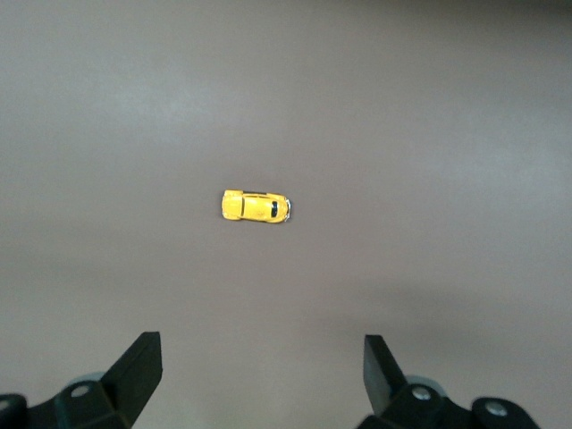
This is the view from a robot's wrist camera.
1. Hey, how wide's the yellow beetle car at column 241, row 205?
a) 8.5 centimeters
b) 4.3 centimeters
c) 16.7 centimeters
b
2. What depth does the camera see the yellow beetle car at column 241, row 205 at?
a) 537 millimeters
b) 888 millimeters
a
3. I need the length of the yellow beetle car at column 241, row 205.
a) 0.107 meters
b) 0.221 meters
a
